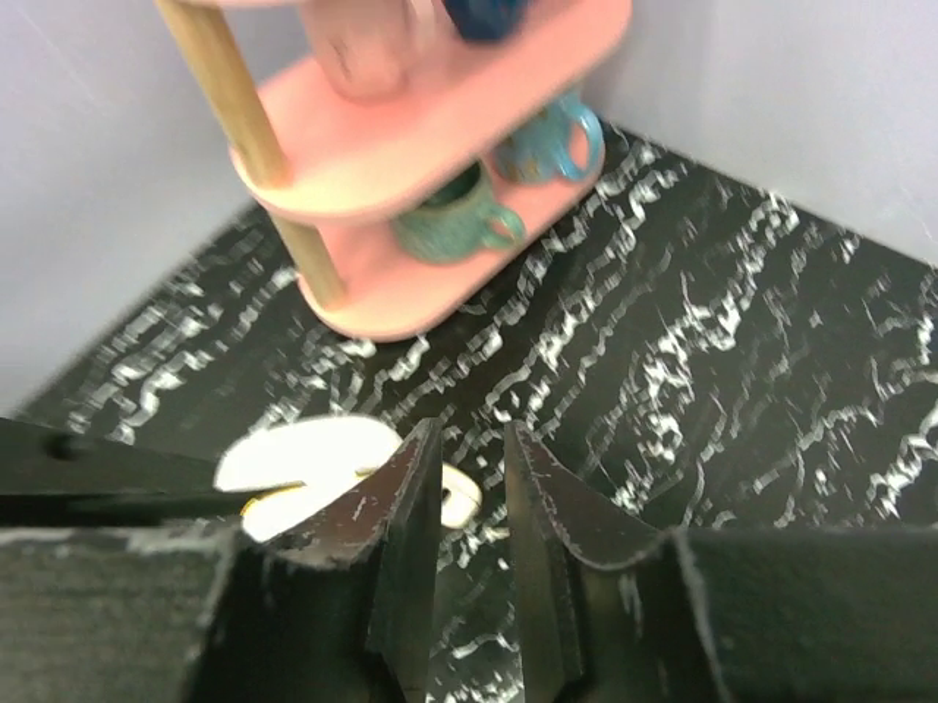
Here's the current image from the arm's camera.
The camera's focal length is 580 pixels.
the teal ceramic mug at (460,220) approach depth from the jaw tips = 34.9cm
the teal ceramic mug at (460,220) offset from gripper (L/R) = Left: 0.9cm
